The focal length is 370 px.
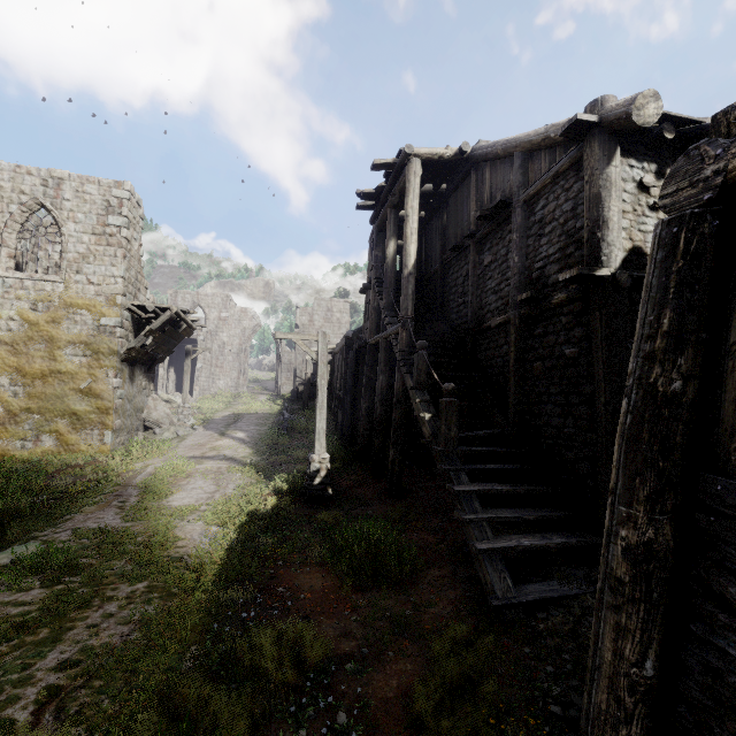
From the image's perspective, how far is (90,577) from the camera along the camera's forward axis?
5844mm

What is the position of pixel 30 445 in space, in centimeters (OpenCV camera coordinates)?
(-1285, 295, 1401)

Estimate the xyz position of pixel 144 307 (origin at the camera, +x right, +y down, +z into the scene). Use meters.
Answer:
(-10.07, -2.72, 16.56)

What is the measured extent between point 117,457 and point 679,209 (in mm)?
16435

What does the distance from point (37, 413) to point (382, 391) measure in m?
13.3

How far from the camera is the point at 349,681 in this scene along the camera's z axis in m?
4.11

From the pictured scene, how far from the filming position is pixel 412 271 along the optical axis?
36.3 feet

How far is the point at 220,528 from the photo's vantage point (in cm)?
788

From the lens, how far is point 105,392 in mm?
14773

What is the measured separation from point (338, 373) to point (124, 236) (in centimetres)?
1382

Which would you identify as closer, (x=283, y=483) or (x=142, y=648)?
(x=142, y=648)

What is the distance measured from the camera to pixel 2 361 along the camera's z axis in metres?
13.9

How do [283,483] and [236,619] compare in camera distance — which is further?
[283,483]

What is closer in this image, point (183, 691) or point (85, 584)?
point (183, 691)

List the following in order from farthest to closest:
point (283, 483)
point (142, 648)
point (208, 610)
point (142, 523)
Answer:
point (283, 483), point (142, 523), point (208, 610), point (142, 648)

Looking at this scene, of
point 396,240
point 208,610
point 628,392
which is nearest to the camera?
point 628,392

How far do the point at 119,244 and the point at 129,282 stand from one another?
5.28 ft

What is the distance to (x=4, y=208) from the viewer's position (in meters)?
14.2

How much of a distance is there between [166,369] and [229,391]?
21.8 ft

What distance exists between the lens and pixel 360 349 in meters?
17.8

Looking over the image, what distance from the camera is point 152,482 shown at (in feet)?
35.9

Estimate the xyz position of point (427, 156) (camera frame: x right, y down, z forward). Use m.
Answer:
(1.87, -6.65, 11.60)

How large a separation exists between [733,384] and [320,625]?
5.31 m
